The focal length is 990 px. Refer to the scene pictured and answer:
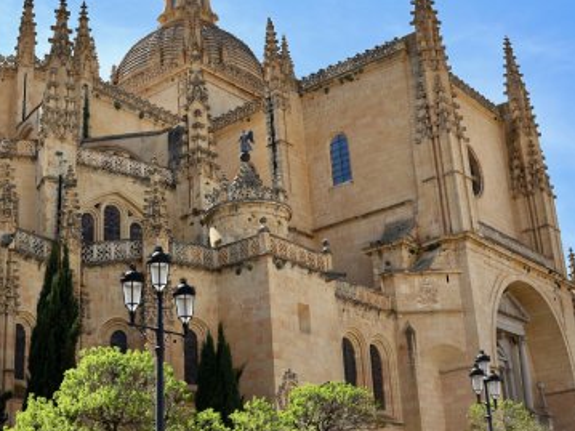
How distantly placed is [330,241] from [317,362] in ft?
41.4

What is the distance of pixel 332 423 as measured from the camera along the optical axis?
2738 centimetres

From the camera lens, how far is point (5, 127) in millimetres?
45370

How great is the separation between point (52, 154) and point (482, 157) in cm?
2337

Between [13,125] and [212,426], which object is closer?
[212,426]

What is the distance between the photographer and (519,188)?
52133 mm

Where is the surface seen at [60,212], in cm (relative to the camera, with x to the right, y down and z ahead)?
(-799, -10, 3447)

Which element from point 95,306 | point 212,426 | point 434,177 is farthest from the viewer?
point 434,177

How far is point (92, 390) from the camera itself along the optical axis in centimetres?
2463

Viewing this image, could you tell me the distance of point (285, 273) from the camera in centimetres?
3369

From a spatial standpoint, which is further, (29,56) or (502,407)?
(29,56)

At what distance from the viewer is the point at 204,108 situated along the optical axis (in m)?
39.4

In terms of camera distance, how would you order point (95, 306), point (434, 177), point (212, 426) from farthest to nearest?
point (434, 177) > point (95, 306) > point (212, 426)

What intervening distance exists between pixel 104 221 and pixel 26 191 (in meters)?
3.36

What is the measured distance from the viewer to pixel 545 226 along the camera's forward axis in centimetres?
5128

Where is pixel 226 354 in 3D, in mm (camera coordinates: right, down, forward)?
(-1904, 4340, 31093)

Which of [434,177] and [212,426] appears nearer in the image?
[212,426]

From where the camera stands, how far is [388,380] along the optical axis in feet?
128

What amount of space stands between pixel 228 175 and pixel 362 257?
8.52 meters

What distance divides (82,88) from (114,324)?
16.5 m

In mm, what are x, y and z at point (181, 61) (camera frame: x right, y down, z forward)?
(-6281, -9155, 58614)

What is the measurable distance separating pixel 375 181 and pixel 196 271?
45.4ft

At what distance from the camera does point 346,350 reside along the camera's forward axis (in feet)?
123
